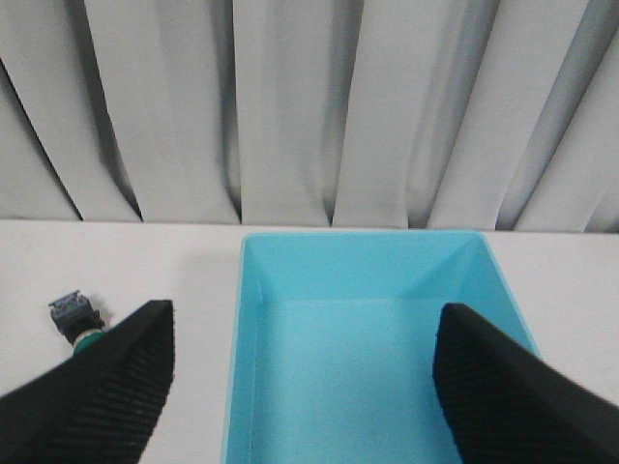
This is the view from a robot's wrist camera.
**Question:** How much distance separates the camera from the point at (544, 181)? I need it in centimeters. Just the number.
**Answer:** 56.7

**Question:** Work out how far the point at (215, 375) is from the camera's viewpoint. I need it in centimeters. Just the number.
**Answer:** 46.8

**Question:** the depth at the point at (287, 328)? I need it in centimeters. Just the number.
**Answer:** 50.1

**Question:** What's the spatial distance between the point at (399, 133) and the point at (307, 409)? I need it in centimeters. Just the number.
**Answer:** 28.8

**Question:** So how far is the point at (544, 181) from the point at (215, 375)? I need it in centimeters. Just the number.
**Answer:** 43.1

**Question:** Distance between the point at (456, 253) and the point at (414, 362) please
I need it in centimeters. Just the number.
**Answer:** 11.7

